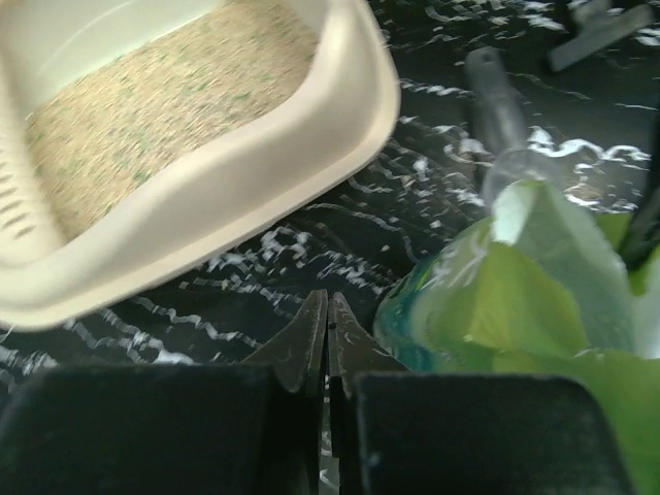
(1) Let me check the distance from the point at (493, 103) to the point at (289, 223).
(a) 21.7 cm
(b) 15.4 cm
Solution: a
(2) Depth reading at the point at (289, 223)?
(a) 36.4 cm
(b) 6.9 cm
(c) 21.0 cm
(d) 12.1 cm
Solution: a
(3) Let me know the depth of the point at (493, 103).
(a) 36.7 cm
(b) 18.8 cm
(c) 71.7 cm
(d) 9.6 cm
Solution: a
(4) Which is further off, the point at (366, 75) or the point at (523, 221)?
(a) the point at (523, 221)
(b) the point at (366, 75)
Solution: b
